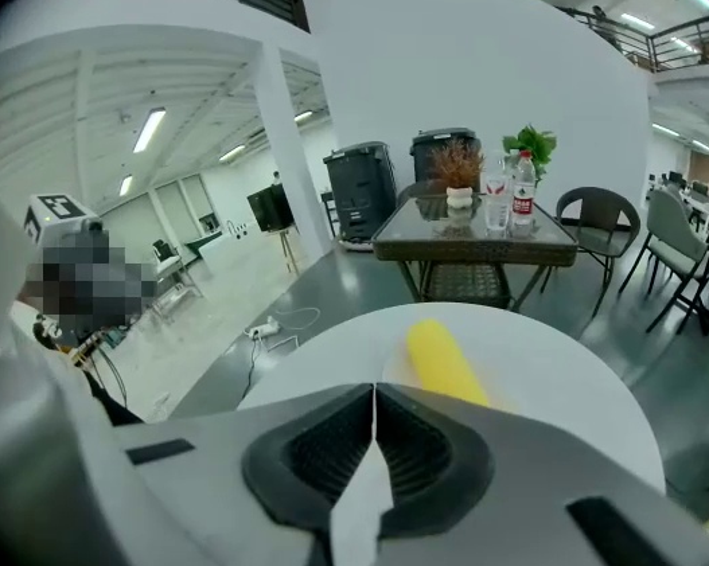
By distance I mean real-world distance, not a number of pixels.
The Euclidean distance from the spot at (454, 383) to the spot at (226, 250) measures 4.74 meters.
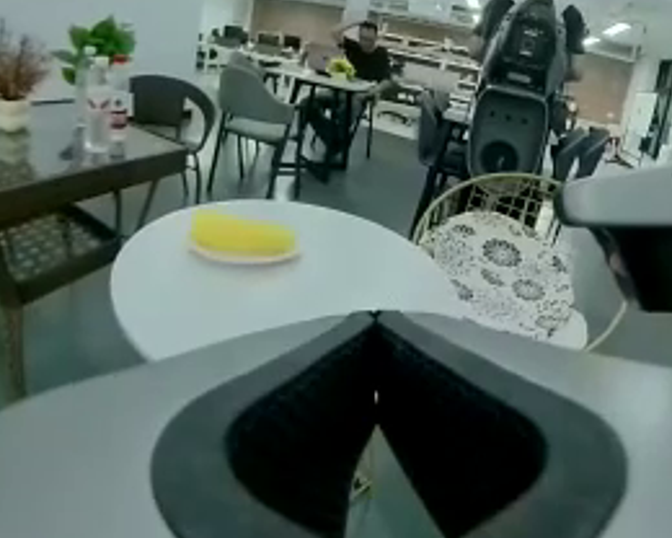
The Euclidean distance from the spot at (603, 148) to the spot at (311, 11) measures 4.90 meters.
